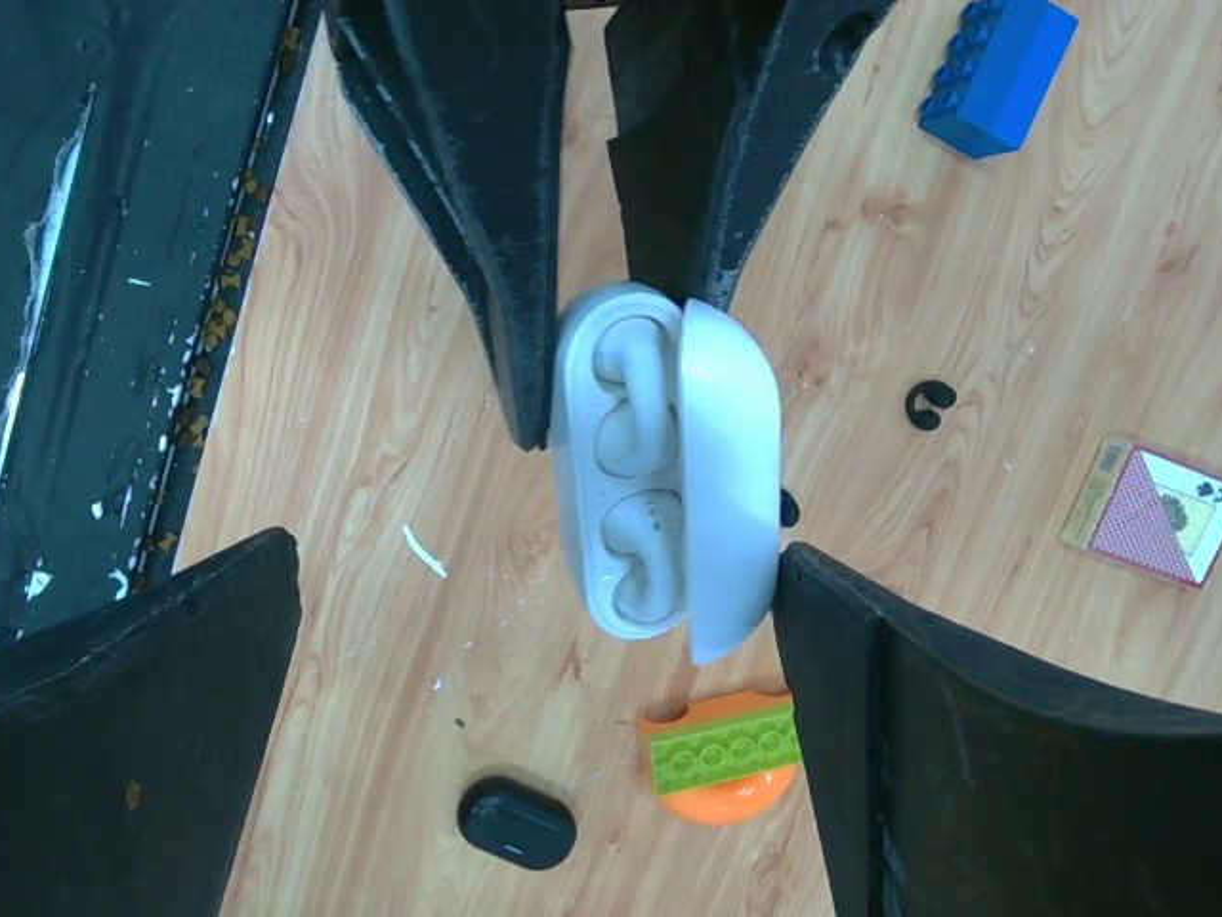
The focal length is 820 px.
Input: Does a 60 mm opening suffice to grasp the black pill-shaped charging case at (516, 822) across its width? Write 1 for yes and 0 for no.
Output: 1
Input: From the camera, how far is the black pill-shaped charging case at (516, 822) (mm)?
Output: 420
